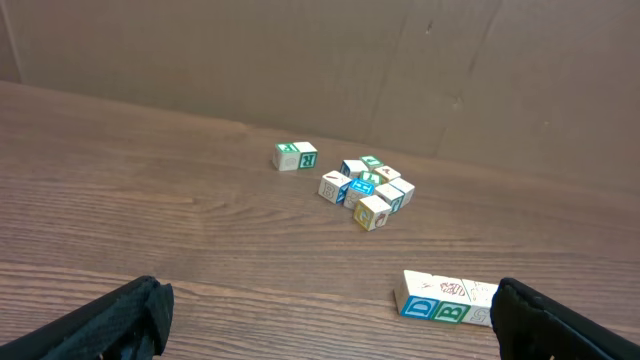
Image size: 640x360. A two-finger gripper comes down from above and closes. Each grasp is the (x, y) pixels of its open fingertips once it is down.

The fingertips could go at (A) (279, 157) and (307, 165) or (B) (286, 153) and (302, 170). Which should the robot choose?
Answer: B

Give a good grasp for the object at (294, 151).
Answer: [[269, 162], [318, 162]]

